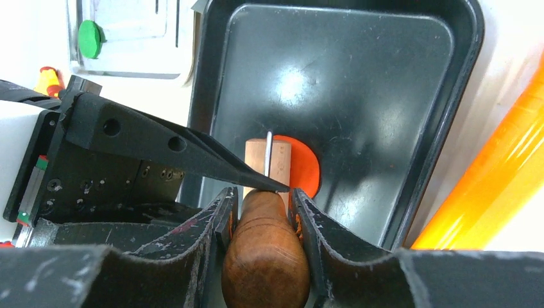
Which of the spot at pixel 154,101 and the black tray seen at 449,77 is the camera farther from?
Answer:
the spot at pixel 154,101
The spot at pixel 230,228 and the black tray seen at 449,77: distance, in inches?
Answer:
approx. 7.0 inches
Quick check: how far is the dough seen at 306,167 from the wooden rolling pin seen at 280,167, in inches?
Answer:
approx. 2.2 inches
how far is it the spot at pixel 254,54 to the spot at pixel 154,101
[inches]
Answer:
approx. 7.0 inches
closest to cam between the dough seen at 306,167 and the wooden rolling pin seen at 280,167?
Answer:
the wooden rolling pin
